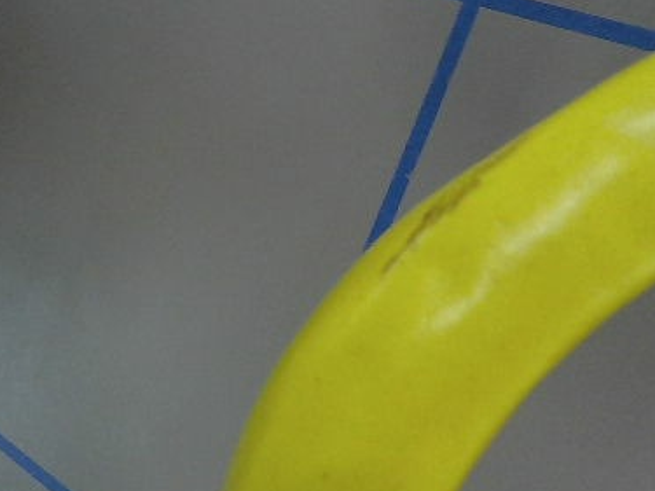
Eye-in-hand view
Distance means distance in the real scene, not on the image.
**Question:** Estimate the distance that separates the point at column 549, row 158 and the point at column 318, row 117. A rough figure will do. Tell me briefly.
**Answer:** It's about 38 centimeters.

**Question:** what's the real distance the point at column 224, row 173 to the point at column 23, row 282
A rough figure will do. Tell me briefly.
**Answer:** Somewhere around 19 centimeters.

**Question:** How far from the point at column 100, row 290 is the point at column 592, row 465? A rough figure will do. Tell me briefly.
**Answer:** Approximately 32 centimeters.

